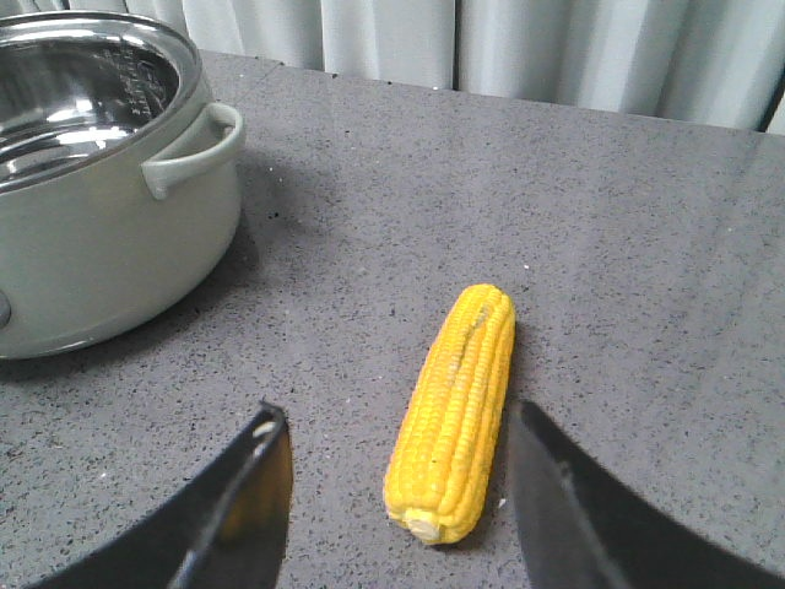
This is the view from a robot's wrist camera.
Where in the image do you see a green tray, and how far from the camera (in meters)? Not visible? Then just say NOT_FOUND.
NOT_FOUND
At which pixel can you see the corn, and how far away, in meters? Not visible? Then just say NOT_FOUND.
(455, 404), 0.298 m
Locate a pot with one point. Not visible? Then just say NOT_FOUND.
(109, 233)
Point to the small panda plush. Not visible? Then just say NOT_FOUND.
NOT_FOUND
